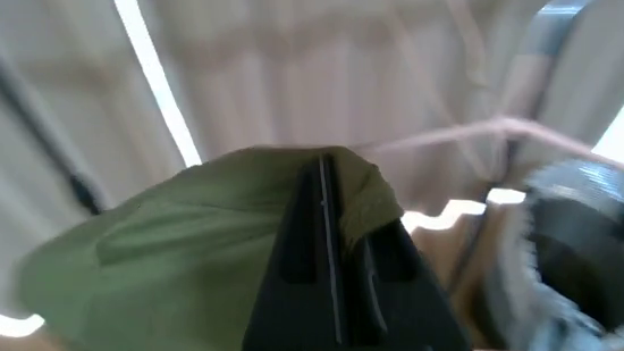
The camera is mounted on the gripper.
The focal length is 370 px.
the depth at point [525, 201] (inches)? Digits only. 36.4
Point [514, 60] to point [27, 203], how far (inches)? Digits only. 49.0
How far is point [499, 114] from point [396, 136] (inches)? Digits only. 12.3
